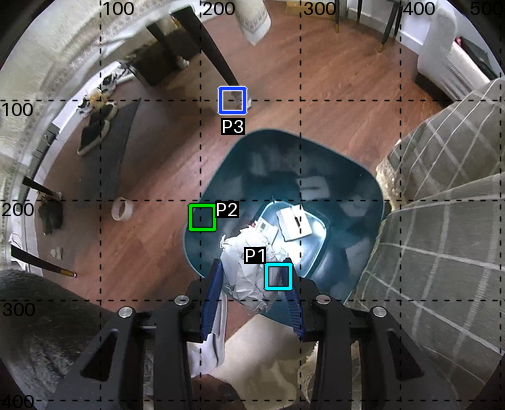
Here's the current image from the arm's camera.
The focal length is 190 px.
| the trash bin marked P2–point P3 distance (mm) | 571 |
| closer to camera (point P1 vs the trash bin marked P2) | point P1 |
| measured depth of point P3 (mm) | 643 |
